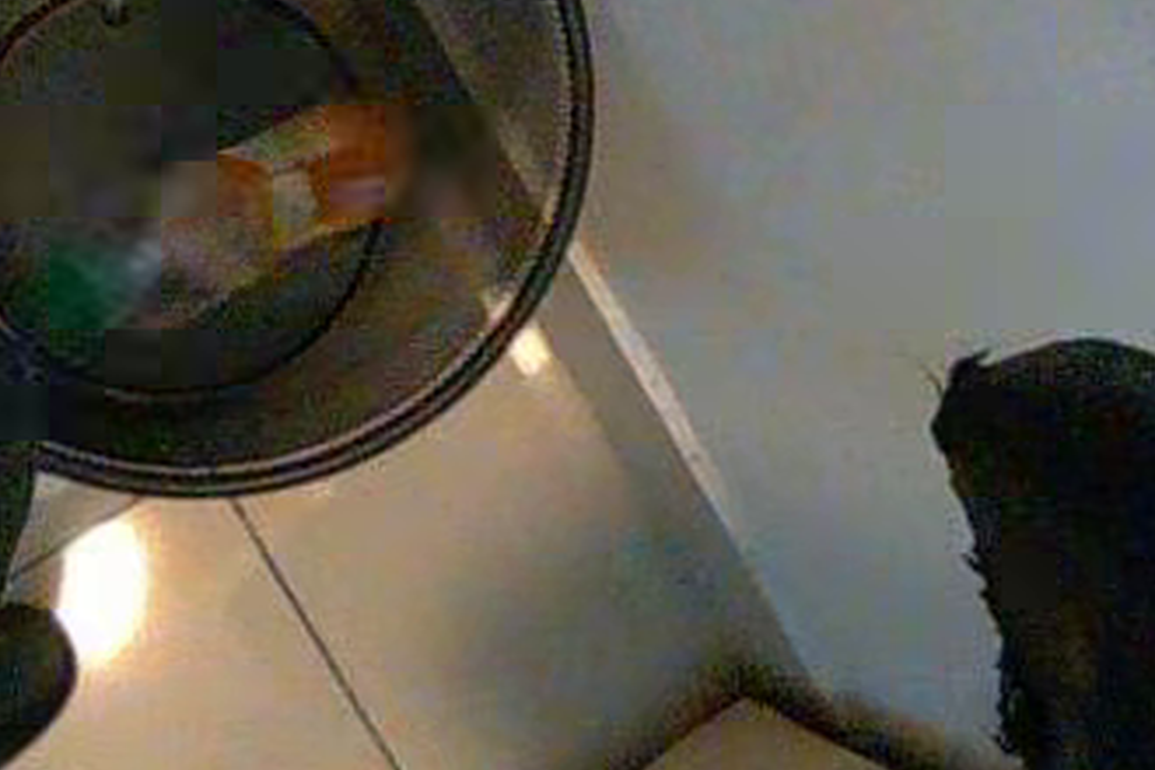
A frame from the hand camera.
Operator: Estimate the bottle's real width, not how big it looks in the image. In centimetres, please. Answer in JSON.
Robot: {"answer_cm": 6.6}
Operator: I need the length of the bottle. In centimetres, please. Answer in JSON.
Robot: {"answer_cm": 19.4}
